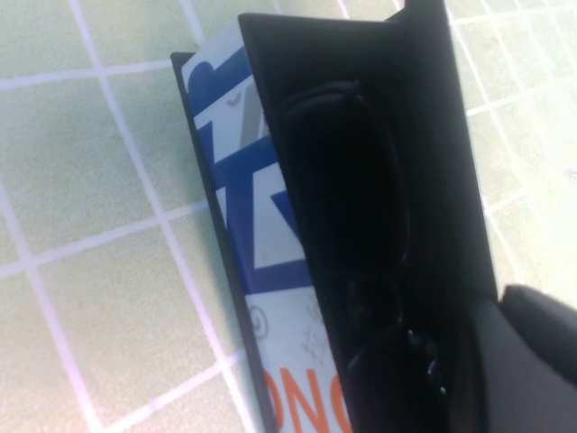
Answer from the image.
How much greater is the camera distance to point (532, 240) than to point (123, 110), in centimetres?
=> 12.1 cm.
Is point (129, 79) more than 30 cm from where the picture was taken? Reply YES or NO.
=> NO
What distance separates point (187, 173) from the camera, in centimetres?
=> 17.3 cm from the camera.
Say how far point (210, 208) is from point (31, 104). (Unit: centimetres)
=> Around 5.8 cm, point to point.
